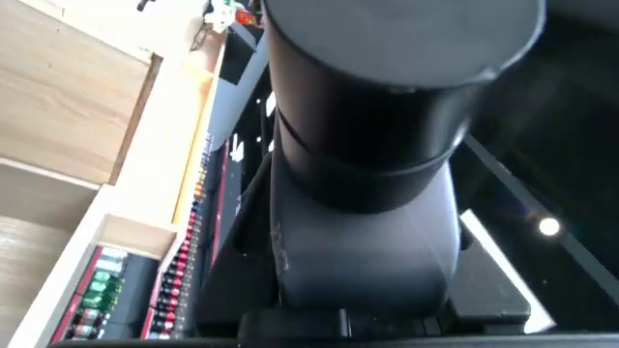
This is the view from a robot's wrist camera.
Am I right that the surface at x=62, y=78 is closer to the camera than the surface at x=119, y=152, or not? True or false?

True.

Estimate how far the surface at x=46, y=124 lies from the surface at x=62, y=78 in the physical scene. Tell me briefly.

About 10.2 centimetres.

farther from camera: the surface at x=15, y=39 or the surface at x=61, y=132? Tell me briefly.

The surface at x=61, y=132 is deeper.

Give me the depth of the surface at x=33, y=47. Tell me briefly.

Looks like 50.8 centimetres.

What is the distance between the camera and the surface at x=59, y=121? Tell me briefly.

The surface at x=59, y=121 sits about 58.1 centimetres away.

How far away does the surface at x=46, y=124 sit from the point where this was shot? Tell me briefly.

Roughly 57.9 centimetres from the viewpoint.

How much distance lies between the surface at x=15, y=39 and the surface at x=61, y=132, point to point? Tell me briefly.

The distance is about 16.7 centimetres.

